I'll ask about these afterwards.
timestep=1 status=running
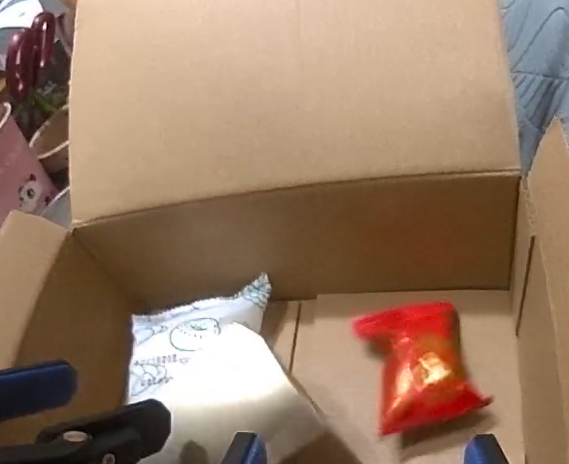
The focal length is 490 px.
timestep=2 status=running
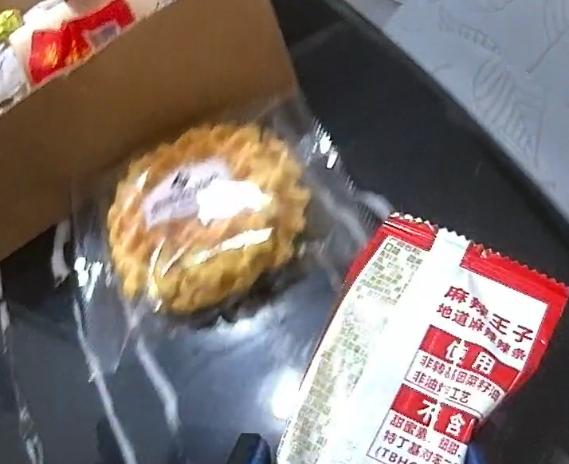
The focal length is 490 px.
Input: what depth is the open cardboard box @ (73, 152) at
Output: 0.221 m.
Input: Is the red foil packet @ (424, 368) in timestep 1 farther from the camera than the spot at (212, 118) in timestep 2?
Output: No.
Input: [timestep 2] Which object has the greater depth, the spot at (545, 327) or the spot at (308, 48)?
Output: The spot at (308, 48).
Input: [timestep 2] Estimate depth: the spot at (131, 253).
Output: 0.201 m.
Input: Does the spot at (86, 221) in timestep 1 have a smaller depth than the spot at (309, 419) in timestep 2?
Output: No.
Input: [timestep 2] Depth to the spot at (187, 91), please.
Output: 0.219 m.
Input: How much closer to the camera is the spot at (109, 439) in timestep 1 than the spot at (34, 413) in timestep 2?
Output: 0.087 m.
